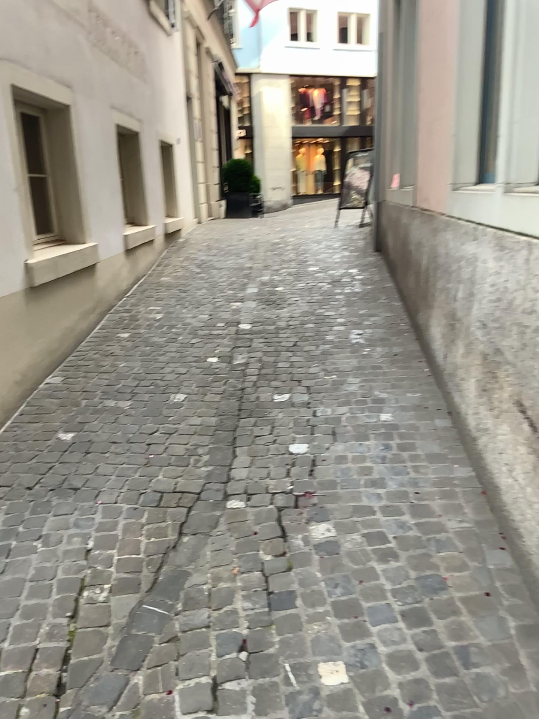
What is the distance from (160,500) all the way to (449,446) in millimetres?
1413

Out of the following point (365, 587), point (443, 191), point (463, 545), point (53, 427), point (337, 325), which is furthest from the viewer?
point (337, 325)

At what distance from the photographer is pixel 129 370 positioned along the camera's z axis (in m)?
4.15

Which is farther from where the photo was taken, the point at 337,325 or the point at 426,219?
the point at 337,325

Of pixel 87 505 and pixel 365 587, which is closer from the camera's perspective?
pixel 365 587

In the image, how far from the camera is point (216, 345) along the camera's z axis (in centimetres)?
459

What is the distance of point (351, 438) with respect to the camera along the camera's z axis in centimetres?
310

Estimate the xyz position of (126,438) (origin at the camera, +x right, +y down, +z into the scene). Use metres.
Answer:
(-0.77, 0.47, 3.22)

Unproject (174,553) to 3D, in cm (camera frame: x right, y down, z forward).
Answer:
(-37, 80, 236)

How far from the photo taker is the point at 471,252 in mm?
2672

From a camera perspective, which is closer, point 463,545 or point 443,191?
point 463,545

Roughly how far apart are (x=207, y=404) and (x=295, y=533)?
1358 mm

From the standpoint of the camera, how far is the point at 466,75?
131 inches

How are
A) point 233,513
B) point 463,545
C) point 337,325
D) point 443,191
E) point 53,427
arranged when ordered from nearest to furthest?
point 463,545, point 233,513, point 53,427, point 443,191, point 337,325

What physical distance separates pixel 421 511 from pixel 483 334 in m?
0.77

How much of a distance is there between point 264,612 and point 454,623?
0.62 meters

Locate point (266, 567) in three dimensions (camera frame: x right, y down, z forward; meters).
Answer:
(-0.01, 0.80, 2.22)

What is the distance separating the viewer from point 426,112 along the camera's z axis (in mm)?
3955

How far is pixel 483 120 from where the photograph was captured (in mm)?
3230

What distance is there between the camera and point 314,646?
1847 mm

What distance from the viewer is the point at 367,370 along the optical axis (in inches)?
155

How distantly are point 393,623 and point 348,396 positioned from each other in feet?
5.86

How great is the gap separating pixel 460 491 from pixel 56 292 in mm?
3079
